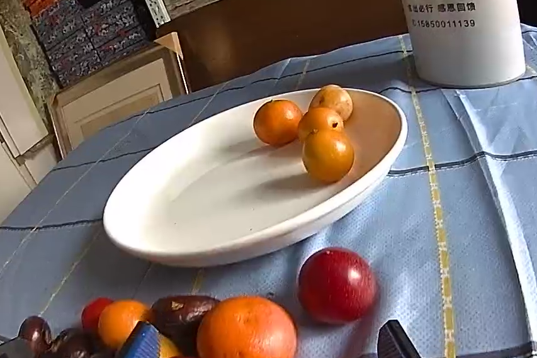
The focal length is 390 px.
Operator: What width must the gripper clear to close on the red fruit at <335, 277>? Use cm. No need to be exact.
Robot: 4
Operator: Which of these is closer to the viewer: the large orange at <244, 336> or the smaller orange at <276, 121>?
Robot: large orange
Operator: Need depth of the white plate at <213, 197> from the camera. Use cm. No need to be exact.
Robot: 33
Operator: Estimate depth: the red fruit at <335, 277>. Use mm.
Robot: 176
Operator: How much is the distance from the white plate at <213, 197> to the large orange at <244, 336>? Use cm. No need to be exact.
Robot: 18
